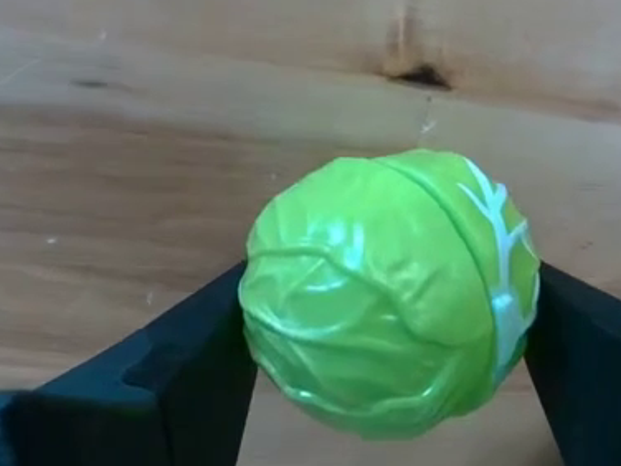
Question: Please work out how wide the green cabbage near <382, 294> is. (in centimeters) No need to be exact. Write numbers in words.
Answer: five centimetres

